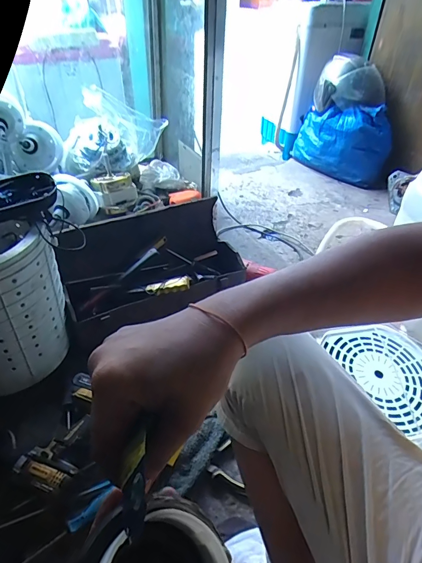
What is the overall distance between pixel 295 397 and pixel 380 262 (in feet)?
0.701

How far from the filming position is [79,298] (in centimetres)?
89.3

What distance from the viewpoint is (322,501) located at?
0.397 meters

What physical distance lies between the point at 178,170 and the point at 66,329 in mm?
670

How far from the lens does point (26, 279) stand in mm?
651

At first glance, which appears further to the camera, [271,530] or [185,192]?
[185,192]

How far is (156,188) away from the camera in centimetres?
111.5

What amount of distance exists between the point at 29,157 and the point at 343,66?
1.145m

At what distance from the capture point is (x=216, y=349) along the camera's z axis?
220 mm

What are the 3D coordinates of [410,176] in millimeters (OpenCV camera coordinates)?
(739, -389, 1376)

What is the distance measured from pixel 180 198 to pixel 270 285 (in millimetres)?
870

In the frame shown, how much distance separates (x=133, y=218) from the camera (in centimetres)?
92.9

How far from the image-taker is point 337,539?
1.247 ft

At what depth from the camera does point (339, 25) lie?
145.6 centimetres

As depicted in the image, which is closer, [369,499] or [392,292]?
[392,292]

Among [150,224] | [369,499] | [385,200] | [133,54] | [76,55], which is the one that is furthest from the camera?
[385,200]

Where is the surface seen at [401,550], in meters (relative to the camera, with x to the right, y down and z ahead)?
(0.185, 0.261, 0.361)

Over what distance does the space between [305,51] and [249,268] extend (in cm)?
117.7

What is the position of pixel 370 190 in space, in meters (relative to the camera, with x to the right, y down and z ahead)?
(0.663, -0.376, 1.546)

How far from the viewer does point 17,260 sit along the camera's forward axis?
2.064 ft

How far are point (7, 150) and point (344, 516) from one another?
1.044 metres

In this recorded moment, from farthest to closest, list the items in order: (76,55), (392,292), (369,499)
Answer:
(76,55)
(369,499)
(392,292)

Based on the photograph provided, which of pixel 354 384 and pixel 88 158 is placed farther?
pixel 88 158
